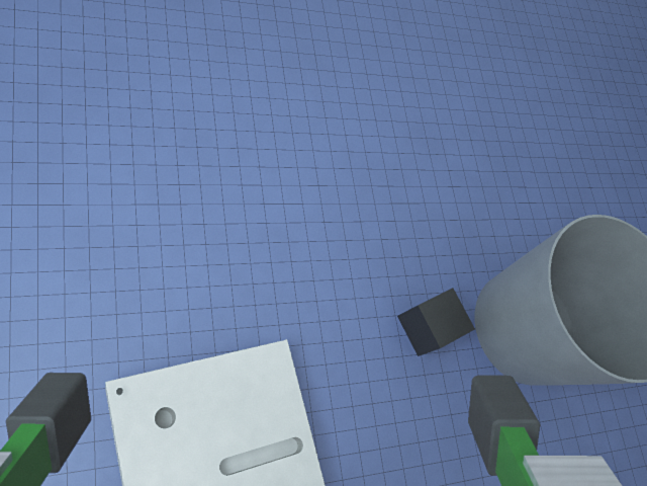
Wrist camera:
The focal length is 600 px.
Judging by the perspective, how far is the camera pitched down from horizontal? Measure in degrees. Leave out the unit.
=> 62
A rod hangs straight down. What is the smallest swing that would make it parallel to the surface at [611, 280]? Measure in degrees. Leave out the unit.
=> 6
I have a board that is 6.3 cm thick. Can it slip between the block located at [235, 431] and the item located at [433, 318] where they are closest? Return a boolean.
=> True
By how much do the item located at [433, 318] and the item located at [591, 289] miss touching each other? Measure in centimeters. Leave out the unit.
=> 2.3
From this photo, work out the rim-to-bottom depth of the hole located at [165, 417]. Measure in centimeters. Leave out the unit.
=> 2.5
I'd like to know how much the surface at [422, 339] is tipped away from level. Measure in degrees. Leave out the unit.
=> 90
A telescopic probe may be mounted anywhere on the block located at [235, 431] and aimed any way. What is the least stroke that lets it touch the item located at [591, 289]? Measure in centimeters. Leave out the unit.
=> 18.5
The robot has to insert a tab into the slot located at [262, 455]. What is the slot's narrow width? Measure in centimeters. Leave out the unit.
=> 1.2
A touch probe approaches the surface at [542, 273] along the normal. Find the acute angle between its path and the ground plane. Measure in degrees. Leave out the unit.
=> 5
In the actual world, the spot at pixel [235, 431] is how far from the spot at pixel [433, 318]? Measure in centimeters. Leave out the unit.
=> 18.5
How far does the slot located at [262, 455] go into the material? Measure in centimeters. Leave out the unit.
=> 1.4
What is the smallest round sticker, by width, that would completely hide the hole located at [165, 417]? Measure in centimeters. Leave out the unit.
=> 1.4
